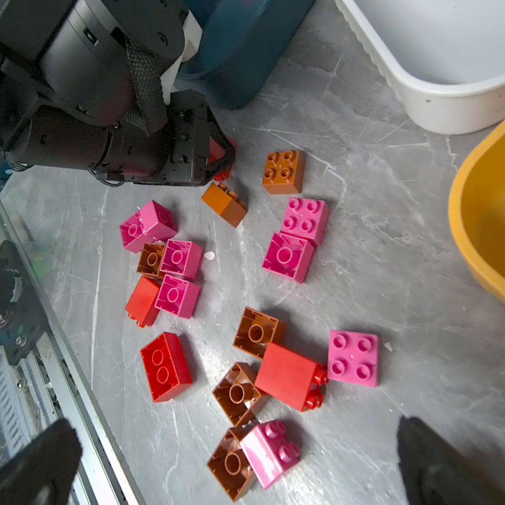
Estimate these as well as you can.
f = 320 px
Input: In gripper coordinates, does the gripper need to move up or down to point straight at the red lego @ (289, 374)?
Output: down
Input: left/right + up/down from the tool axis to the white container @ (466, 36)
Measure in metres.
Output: 0.189 to the right; 0.116 up
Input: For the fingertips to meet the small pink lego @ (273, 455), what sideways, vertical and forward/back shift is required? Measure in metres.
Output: 0.027 to the right; 0.123 down; 0.076 forward
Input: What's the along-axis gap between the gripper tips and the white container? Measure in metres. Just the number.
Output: 0.248
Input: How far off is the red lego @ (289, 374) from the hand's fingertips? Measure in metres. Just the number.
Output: 0.141
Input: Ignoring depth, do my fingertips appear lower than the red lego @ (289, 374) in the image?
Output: yes
